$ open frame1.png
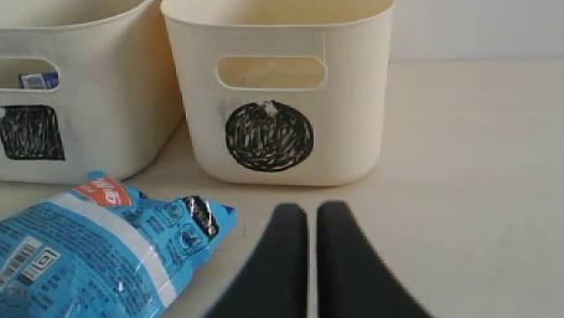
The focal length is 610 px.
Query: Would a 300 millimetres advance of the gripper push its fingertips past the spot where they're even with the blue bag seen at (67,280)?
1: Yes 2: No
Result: 1
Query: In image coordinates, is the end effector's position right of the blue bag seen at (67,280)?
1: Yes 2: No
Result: 1
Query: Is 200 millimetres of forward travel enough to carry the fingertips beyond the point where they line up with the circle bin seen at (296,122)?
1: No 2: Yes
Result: 1
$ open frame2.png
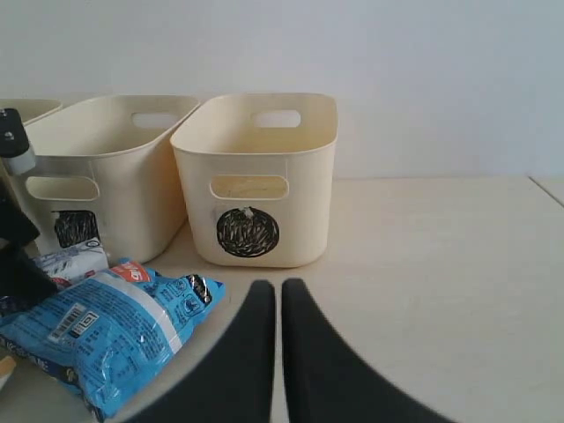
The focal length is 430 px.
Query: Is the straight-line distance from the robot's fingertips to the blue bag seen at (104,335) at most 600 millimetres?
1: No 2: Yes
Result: 2
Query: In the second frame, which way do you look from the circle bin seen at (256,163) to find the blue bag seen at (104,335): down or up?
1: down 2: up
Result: 1
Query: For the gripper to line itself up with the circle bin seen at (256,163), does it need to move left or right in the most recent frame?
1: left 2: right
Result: 1
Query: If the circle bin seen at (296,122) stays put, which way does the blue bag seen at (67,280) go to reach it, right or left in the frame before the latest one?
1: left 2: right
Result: 2
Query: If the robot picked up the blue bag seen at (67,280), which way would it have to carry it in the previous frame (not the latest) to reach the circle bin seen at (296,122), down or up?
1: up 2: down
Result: 1
